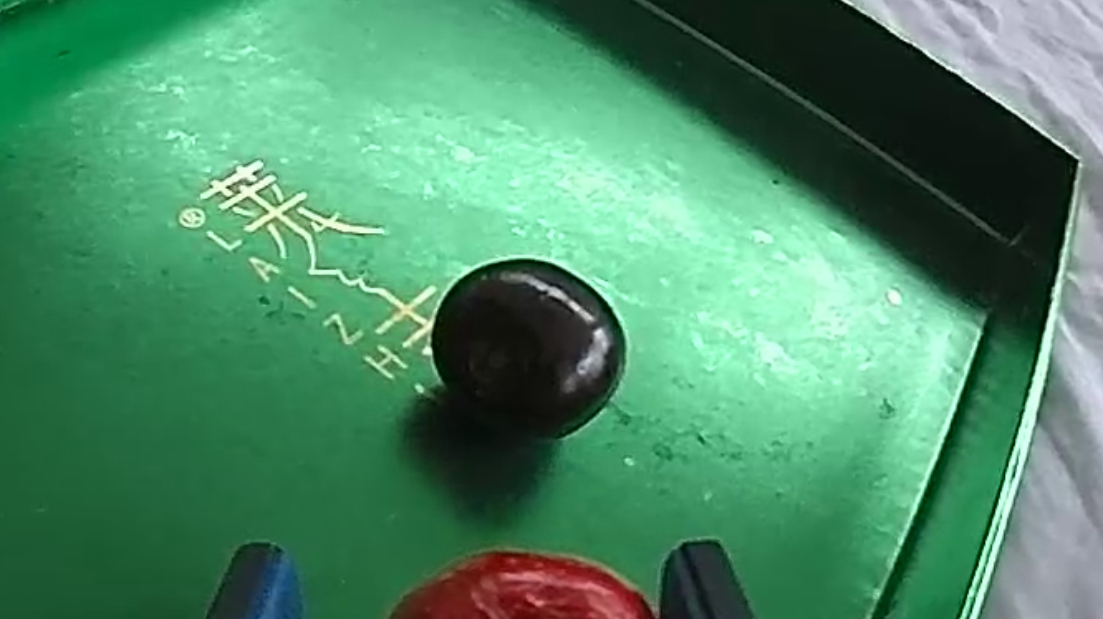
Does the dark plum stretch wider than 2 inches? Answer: No.
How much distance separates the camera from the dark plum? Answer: It's about 5.7 inches away.
